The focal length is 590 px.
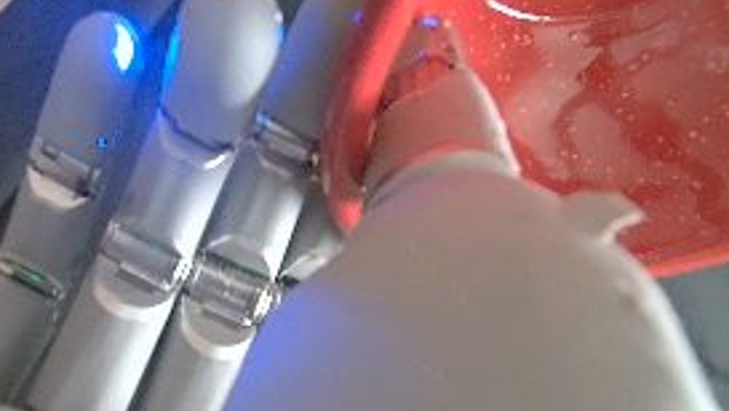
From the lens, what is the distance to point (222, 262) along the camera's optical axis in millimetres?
111

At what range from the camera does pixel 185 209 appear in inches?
4.13

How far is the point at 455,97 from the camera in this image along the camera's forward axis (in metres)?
0.102

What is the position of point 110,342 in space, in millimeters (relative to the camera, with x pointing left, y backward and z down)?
(45, -98, 22)

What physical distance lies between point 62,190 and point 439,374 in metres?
0.079

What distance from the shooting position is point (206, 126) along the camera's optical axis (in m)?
0.104

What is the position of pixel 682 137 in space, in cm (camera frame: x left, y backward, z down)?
(-7.4, -17.9, -1.3)

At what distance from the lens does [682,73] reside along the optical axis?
178mm

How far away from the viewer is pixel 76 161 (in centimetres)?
10.4

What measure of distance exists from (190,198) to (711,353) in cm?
64.6

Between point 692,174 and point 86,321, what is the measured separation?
152 millimetres

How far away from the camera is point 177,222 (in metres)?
0.105

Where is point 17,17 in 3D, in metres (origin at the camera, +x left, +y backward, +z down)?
(0.236, -0.384, -0.122)

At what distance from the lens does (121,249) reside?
0.103 metres

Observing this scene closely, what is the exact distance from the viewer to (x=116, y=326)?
9.9 cm
